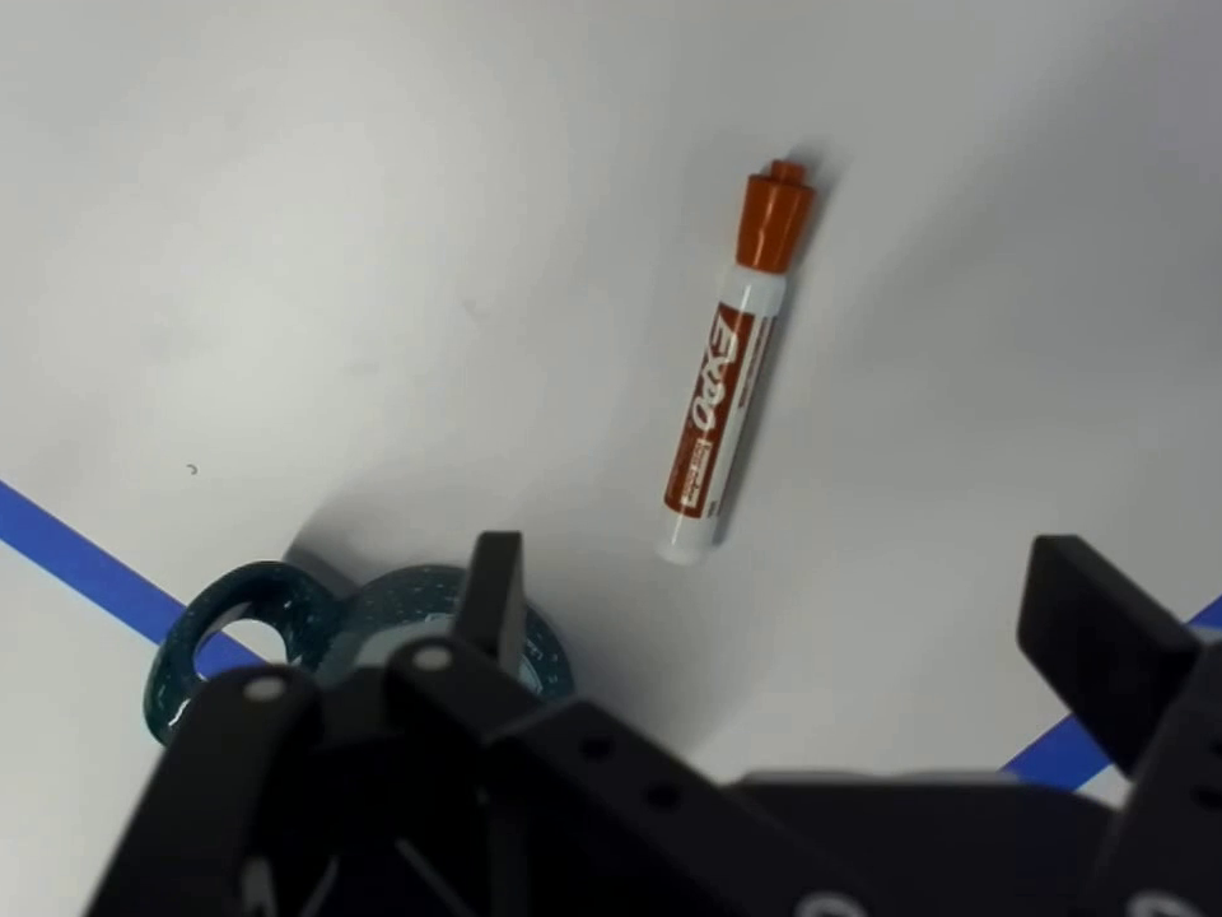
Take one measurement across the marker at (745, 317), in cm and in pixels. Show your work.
Real size: about 12.7 cm
Edge pixels: (678, 563), (788, 162)
Size in the image = sqrt((788 - 678)^2 + (563 - 162)^2) = 416 px
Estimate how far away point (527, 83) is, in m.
0.26
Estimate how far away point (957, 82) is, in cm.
24.3
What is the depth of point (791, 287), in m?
0.27
